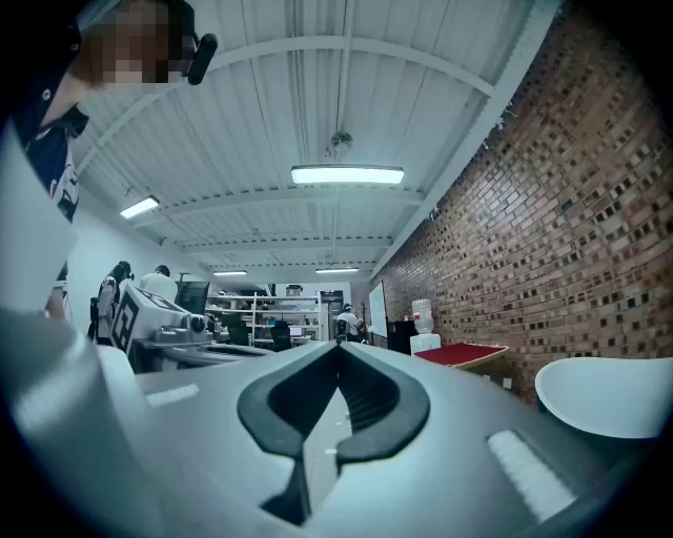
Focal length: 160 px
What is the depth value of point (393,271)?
3431 millimetres
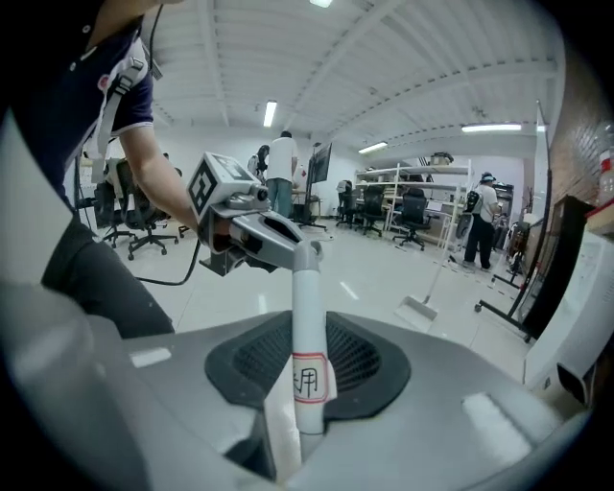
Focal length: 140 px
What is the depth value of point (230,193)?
158 millimetres
